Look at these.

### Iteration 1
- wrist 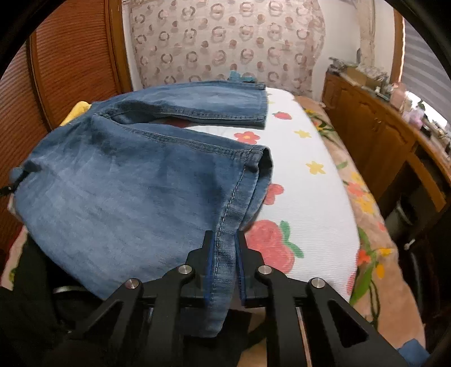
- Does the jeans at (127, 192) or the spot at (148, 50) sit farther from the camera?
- I'd go with the spot at (148, 50).
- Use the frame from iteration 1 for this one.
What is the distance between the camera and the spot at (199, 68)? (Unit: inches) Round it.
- Somewhere near 68 inches.
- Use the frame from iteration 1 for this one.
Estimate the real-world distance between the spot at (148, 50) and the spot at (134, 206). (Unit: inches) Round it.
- 94 inches

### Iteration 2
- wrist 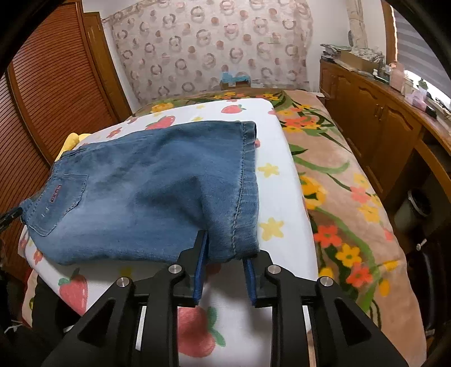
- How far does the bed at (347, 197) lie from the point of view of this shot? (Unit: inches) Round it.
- About 19 inches from the camera.

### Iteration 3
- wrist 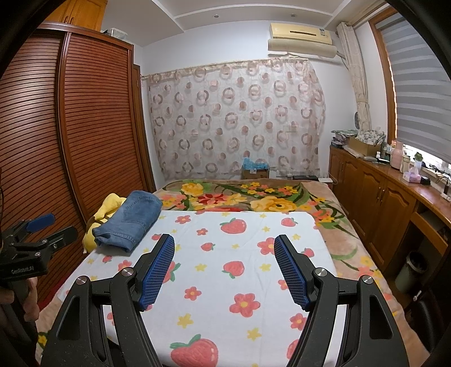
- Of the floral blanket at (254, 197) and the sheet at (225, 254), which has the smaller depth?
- Going with the sheet.
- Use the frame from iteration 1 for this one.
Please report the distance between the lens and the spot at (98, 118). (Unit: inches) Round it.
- Close to 9 inches.
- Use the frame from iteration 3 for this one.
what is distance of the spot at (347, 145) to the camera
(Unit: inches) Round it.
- Around 64 inches.
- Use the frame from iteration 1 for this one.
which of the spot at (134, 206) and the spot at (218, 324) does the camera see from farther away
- I think the spot at (134, 206).
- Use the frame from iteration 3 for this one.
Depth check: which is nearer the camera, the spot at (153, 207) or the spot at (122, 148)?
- It's the spot at (153, 207).
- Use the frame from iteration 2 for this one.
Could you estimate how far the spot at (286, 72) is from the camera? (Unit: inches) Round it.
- Around 62 inches.
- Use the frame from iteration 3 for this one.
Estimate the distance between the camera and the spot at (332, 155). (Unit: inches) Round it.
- Maybe 78 inches.
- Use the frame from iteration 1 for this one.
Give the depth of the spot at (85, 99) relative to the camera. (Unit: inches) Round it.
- Around 31 inches.
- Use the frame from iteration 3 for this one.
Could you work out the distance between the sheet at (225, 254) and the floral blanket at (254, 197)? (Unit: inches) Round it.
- Looks like 37 inches.
